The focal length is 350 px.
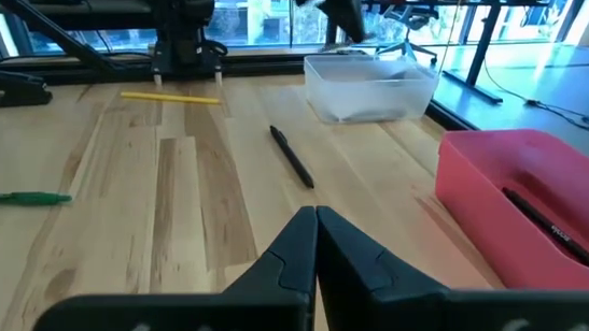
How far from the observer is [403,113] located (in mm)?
538

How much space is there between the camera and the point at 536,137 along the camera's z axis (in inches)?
15.01

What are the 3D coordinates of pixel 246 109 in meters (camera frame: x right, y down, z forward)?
(-0.076, -0.089, 0.546)

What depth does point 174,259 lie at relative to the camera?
0.289 meters

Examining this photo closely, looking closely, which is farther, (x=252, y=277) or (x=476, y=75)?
(x=476, y=75)

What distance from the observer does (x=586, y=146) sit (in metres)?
2.355

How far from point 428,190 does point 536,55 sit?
4587 millimetres

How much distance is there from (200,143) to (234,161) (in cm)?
6.3

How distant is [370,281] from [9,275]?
316 mm

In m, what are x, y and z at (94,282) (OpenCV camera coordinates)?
(-0.155, 0.090, 0.266)

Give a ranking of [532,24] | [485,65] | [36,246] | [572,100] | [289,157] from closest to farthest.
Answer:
[36,246], [289,157], [572,100], [485,65], [532,24]

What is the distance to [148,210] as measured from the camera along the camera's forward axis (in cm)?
33.7

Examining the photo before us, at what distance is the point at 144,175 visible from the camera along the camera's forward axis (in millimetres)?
383

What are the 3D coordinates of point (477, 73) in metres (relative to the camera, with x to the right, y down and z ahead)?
(1.670, -0.843, 3.202)

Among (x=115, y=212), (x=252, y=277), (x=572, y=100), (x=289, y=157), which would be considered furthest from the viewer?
(x=572, y=100)

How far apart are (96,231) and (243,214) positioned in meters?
0.134

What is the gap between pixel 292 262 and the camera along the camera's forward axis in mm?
69

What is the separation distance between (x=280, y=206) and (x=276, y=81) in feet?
1.188

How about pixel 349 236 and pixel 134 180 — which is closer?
pixel 349 236

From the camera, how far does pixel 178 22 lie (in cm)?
58.3

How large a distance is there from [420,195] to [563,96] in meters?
3.558

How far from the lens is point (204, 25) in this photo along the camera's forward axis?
60.2cm

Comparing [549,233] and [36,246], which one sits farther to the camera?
[549,233]
